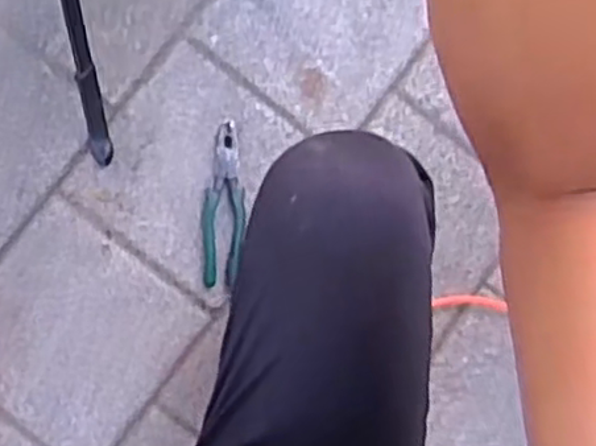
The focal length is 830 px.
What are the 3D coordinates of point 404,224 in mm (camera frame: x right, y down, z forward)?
(72, 2, 579)

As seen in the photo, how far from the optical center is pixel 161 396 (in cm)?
99.7

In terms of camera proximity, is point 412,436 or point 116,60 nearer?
point 412,436

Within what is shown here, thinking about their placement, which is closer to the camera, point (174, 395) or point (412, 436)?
point (412, 436)

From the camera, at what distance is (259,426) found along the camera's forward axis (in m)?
0.572

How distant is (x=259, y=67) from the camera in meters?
1.063

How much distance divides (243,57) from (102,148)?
0.214 meters

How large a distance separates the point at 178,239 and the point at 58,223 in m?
0.147

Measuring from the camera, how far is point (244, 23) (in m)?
1.061

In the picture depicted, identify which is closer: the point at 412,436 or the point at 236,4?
the point at 412,436

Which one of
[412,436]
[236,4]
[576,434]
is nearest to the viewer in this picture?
[576,434]

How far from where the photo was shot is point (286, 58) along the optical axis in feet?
3.513

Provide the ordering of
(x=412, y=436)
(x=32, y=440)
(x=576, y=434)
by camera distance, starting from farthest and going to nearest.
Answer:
(x=32, y=440), (x=412, y=436), (x=576, y=434)

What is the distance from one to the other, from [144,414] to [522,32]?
2.652 ft

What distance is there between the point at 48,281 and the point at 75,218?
0.275 feet

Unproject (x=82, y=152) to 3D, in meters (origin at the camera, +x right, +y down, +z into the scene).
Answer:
(-0.263, -0.086, 1.002)

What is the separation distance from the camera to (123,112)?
1017mm

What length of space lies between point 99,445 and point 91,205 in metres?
0.292

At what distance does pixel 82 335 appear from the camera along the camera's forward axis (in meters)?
0.989

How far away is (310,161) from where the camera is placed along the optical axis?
56.5cm

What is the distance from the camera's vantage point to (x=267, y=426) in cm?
56.8

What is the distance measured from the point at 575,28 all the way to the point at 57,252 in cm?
81.5

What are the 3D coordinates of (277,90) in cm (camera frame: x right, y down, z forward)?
(-2.7, -16.8, 106.5)
